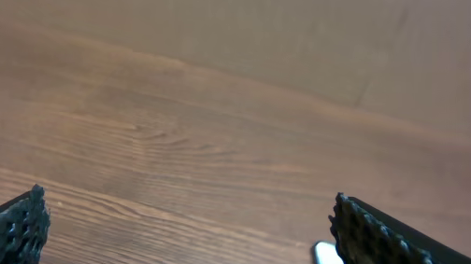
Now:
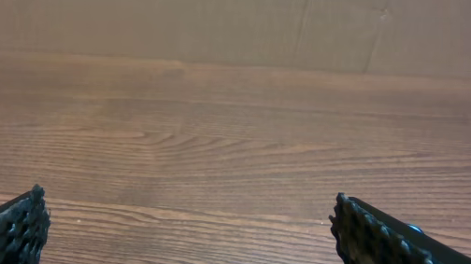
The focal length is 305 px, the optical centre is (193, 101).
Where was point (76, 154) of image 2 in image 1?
[65, 136]
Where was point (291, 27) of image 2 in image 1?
[294, 49]
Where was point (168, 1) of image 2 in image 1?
[181, 1]
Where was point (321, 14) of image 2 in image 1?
[326, 42]
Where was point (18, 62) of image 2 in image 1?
[18, 33]
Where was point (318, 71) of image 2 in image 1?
[312, 96]
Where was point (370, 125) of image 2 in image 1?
[355, 157]
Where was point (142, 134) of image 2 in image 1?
[134, 128]
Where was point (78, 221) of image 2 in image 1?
[59, 204]
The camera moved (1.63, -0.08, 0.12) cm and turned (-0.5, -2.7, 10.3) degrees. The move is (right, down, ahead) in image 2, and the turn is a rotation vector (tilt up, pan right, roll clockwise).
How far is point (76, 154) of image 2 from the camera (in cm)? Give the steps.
Same point in image 1: (65, 136)
Lens distortion: small
Without the rotation = (65, 136) rotated by (0.5, 2.7, -10.3) degrees = (90, 153)
Disparity in x = 90 - 76 = 14 px
Pixels from centre = 90 - 193 = -103 px
Depth = (focal length * move right - pixels from centre * move ahead) / disparity = (305 * 1.63 - (-103) * 0.12) / 14 = (497.15 - (-12.36)) / 14 = 509.51 / 14 = 36.4 cm
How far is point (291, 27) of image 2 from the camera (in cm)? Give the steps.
Same point in image 1: (294, 49)
Lens distortion: small
Without the rotation = (294, 49) rotated by (0.5, 2.7, -10.3) degrees = (299, 27)
Disparity in x = 299 - 291 = 8 px, too small to triangulate
Estimated depth ≈ 58.4 cm
